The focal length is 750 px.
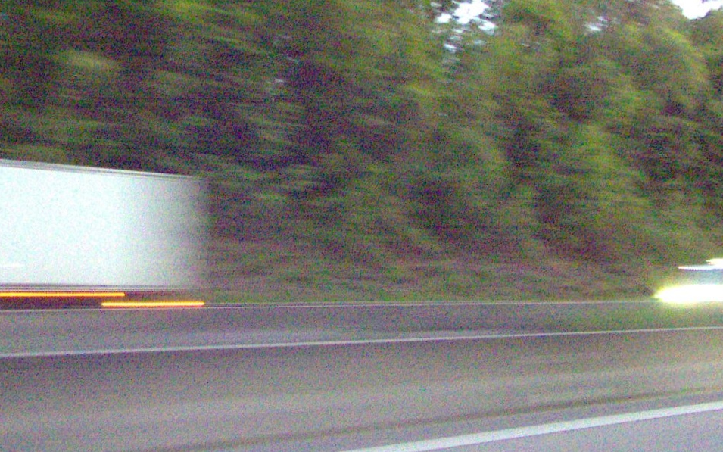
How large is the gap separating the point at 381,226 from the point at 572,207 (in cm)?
1567

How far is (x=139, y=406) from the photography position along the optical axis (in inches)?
226

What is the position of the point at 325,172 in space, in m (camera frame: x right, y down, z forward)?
(-2.23, -3.09, 45.08)

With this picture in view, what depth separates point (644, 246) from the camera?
63350 millimetres

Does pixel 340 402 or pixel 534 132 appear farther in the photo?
pixel 534 132

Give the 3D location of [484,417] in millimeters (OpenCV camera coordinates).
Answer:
(1265, 1937, 8010)

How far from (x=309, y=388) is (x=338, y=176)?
36990 millimetres

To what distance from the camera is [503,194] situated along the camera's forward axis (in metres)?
55.0

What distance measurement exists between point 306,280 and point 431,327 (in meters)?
26.5

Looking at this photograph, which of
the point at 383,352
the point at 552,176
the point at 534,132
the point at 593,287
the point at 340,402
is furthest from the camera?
the point at 534,132

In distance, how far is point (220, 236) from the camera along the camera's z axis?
19.2 meters

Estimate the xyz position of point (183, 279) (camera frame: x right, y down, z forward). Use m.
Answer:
(-4.50, 1.30, 18.42)

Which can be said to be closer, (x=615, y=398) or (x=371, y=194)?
(x=615, y=398)

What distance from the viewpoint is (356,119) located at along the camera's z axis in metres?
48.1

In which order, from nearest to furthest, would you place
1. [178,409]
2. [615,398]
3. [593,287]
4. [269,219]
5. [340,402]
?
[178,409] < [340,402] < [615,398] < [269,219] < [593,287]

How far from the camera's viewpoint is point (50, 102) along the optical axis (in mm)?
38600

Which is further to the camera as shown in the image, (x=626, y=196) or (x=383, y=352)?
(x=626, y=196)

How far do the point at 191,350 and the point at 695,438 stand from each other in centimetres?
497

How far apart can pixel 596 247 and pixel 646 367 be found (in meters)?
50.0

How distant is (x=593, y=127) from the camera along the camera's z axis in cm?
5488

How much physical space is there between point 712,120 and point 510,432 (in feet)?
233

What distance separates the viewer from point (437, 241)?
47839 mm

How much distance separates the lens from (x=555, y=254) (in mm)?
53637
